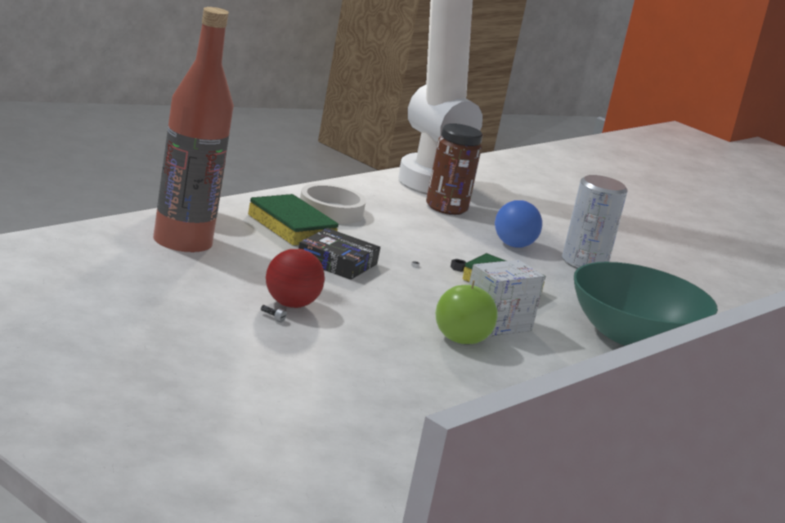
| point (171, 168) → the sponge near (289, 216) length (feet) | 0.7 |
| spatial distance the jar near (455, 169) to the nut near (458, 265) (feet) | 0.7 |
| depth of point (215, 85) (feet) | 6.1 |
